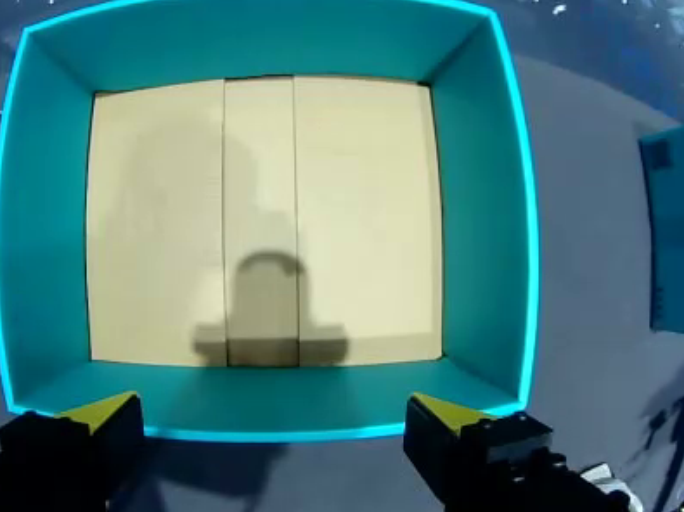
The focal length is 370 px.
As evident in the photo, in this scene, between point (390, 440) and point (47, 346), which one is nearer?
point (47, 346)

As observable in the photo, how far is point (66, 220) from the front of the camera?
259 millimetres

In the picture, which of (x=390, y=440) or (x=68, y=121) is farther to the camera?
(x=390, y=440)

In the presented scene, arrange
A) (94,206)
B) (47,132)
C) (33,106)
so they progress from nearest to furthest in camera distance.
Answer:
(33,106)
(47,132)
(94,206)

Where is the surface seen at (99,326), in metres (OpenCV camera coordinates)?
(-0.234, 0.068, 0.296)

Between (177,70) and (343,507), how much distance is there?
48.5 cm

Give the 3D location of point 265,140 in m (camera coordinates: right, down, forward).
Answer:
(-0.069, -0.108, 0.327)

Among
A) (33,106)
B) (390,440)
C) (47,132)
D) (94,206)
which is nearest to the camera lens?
(33,106)

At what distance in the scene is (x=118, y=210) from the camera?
0.301m

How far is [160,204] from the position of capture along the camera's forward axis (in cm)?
30.8

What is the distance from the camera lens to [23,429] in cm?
5.3

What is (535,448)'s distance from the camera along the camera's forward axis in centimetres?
6.6

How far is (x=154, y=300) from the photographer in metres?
0.306

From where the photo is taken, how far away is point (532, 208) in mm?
225

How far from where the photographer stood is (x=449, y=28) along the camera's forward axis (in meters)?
0.251

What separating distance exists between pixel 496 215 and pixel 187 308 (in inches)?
10.82

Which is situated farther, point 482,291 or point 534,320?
point 482,291

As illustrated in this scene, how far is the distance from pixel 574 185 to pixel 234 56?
41.6 cm

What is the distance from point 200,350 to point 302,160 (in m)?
0.201

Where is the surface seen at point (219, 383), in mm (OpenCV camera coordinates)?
(-98, 104, 273)

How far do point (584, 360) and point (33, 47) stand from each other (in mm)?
677

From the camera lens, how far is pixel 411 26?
0.253 meters

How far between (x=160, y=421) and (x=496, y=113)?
31.7 centimetres
